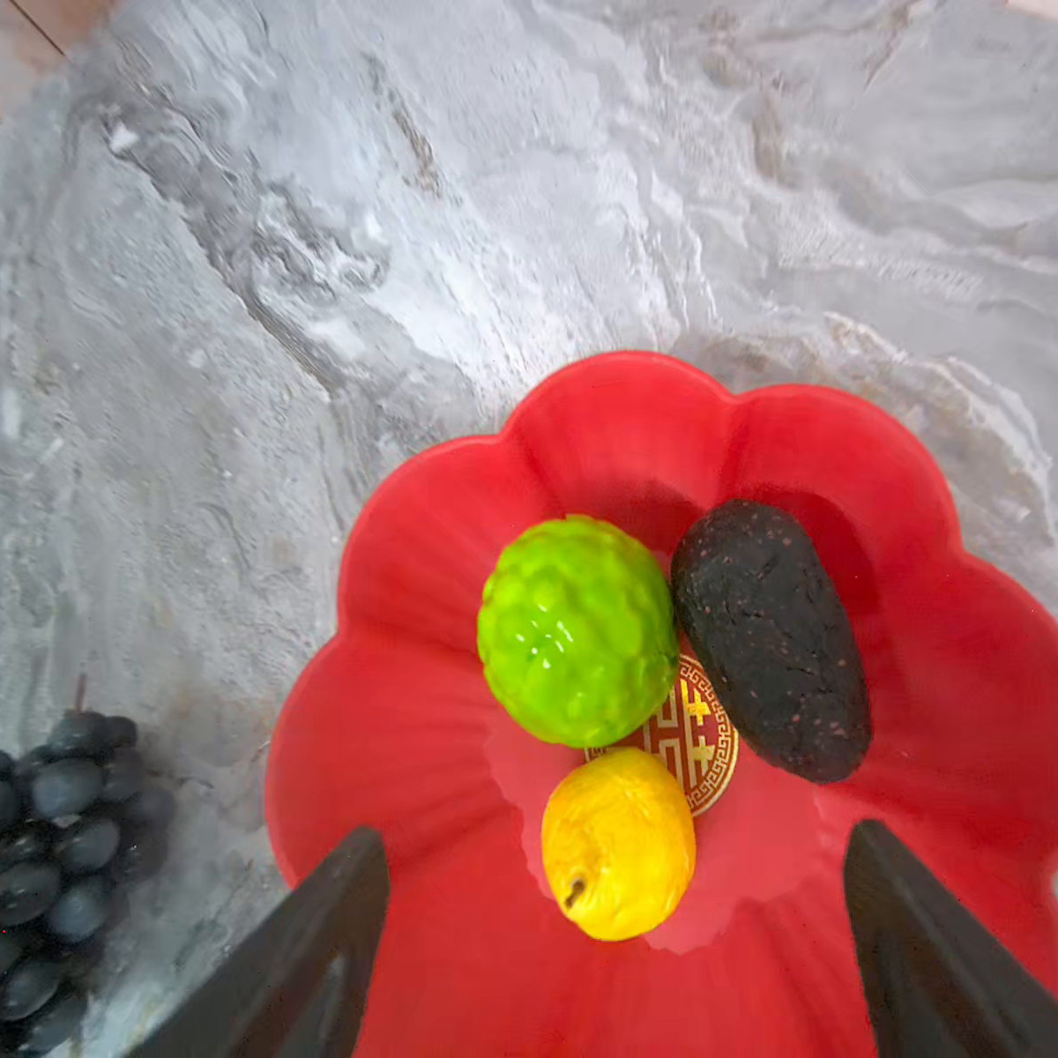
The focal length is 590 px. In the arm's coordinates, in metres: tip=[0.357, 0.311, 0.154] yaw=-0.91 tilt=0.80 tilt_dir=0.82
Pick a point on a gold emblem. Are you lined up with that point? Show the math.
Gold emblem: at (689, 736)
Going straight down, the gripper lands at: (655, 790)
Offset right in the picture ≈ 0.010 m
Offset up in the picture ≈ 0.013 m
Picture right, in the arm's axes = (cos(yaw), sin(yaw)) = (cos(-0.91), sin(-0.91)) = (0.614, -0.790)
Picture up, in the arm's axes = (-sin(yaw), cos(yaw)) = (0.790, 0.614)
Move = offset right × picture right + offset up × picture up = 0.010 × (0.614, -0.790) + 0.013 × (0.790, 0.614) = (0.016, 0.000) m
Target = tip + move = (0.357, 0.311) + (0.016, 0.000) = (0.373, 0.311) m
Length of the move = √(0.016² + 0.000²) = 0.016 m
Lined up (within 0.02 m)? 0.016 < 0.02, so yes
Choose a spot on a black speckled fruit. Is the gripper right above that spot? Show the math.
Black speckled fruit: at (760, 611)
Going straight down, the gripper lands at: (655, 790)
Offset right in the picture ≈ 0.034 m
Offset up in the picture ≈ 0.049 m
Picture right, in the arm's axes = (cos(yaw), sin(yaw)) = (cos(-0.91), sin(-0.91)) = (0.614, -0.790)
Picture up, in the arm's axes = (-sin(yaw), cos(yaw)) = (0.790, 0.614)
Move = offset right × picture right + offset up × picture up = 0.034 × (0.614, -0.790) + 0.049 × (0.790, 0.614) = (0.060, 0.003) m
Target = tip + move = (0.357, 0.311) + (0.060, 0.003) = (0.417, 0.314) m
Length of the move = √(0.060² + 0.003²) = 0.060 m
Lined up (within 0.02 m)? 0.060 ≥ 0.02, so no
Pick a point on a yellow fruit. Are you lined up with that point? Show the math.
Yellow fruit: at (619, 850)
Going straight down, the gripper lands at: (655, 790)
Offset right in the picture ≈ -0.010 m
Offset up in the picture ≈ -0.015 m
Picture right, in the arm's axes = (cos(yaw), sin(yaw)) = (cos(-0.91), sin(-0.91)) = (0.614, -0.790)
Picture up, in the arm's axes = (-sin(yaw), cos(yaw)) = (0.790, 0.614)
Move = offset right × picture right + offset up × picture up = -0.010 × (0.614, -0.790) + (-0.015) × (0.790, 0.614) = (-0.018, -0.001) m
Target = tip + move = (0.357, 0.311) + (-0.018, -0.001) = (0.339, 0.310) m
Length of the move = √((-0.018)² + (-0.001)²) = 0.018 m
Lined up (within 0.02 m)? 0.018 < 0.02, so yes
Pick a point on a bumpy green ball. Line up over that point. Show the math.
Bumpy green ball: at (577, 648)
Going straight down, the gripper lands at: (655, 790)
Offset right in the picture ≈ -0.020 m
Offset up in the picture ≈ 0.038 m
Picture right, in the arm's axes = (cos(yaw), sin(yaw)) = (cos(-0.91), sin(-0.91)) = (0.614, -0.790)
Picture up, in the arm's axes = (-sin(yaw), cos(yaw)) = (0.790, 0.614)
Move = offset right × picture right + offset up × picture up = -0.020 × (0.614, -0.790) + 0.038 × (0.790, 0.614) = (0.018, 0.039) m
Target = tip + move = (0.357, 0.311) + (0.018, 0.039) = (0.375, 0.350) m
Length of the move = √(0.018² + 0.039²) = 0.043 m
Lined up before the move (within 0.02 m)? 0.043 ≥ 0.02, so no
